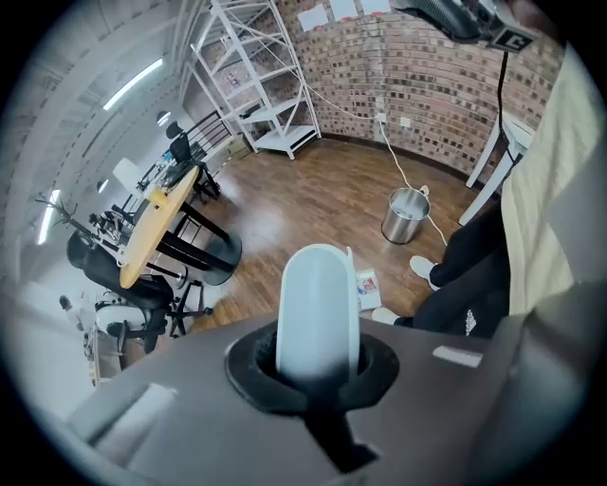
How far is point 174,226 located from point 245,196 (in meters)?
0.844

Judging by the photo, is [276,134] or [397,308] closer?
[397,308]

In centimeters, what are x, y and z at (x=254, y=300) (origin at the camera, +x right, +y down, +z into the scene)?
(-38.6, 46.7, 98.3)

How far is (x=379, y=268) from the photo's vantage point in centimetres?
84.7

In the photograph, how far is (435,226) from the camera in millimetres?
836

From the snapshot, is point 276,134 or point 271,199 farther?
point 276,134

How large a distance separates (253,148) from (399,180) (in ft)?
8.080

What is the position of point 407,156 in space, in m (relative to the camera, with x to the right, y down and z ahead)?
(1.054, -0.855, 1.197)

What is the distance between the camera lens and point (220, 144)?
11.122ft

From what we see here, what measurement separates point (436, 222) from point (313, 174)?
1.223 m

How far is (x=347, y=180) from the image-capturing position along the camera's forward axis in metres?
1.277

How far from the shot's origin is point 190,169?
2.370 feet

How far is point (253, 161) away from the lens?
2055mm

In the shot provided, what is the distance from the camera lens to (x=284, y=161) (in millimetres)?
1758

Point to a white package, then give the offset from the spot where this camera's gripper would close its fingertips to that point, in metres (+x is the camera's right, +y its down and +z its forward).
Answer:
(368, 285), offset (0.372, 0.238, 0.706)

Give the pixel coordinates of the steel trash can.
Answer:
(405, 216)

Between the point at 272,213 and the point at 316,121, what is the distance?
55.58 inches

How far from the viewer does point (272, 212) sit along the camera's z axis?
135.5cm

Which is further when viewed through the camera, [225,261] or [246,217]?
[246,217]
